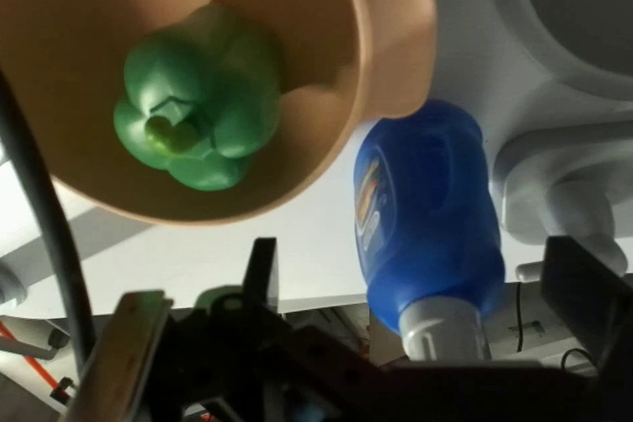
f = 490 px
Which way must the tan bowl at [61, 16] move to reach the blue bottle, left or right? right
Left or right: in which direction does the green pepper need to move to be horizontally centred, with the camera kept still? right
Should the blue bottle go down or up in the frame in order to reach the green pepper? up
With the green pepper as the fixed target, is the tan bowl at [61, 16] moved down or up in the image? down
Is the green pepper thinner than 80mm in width? (Y/N) Y
